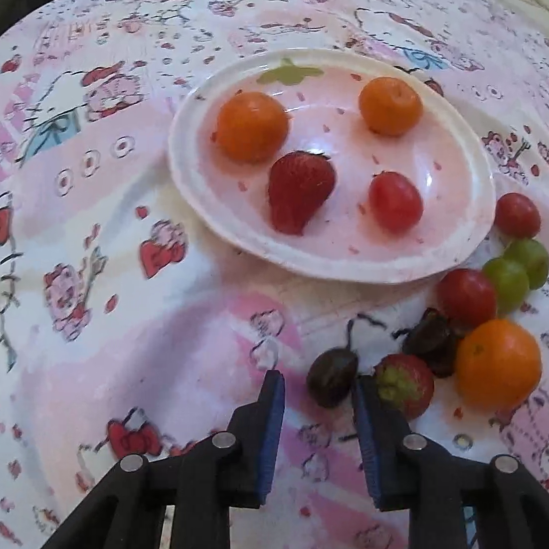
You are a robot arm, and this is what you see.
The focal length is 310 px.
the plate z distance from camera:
18.9 centimeters
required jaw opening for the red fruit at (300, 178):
3.0 centimeters
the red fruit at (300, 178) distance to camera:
13.9 centimeters
